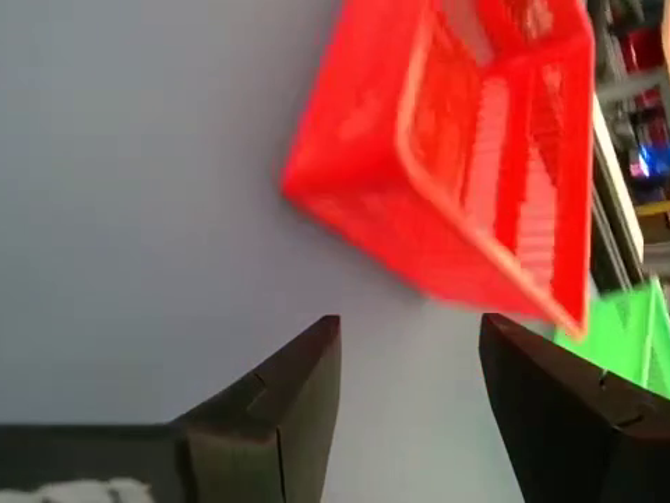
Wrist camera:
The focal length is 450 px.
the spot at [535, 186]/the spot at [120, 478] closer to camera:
the spot at [120, 478]
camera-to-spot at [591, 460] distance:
6.0 centimeters
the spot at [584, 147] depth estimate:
18.8 centimeters
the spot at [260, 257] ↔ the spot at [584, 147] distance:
14.9 centimeters
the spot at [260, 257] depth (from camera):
12.8 centimeters
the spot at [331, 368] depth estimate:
8.8 centimeters
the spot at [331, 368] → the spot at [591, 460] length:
4.6 centimeters
